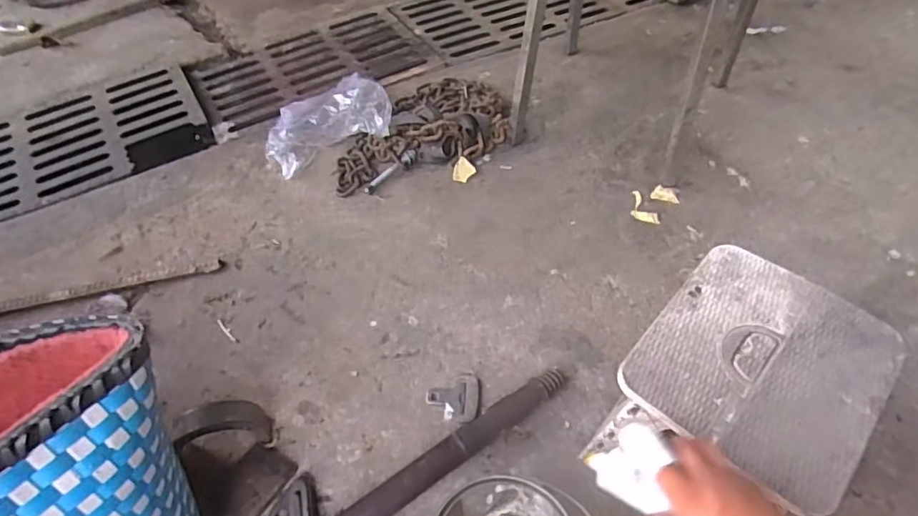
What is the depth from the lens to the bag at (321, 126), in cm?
125.3
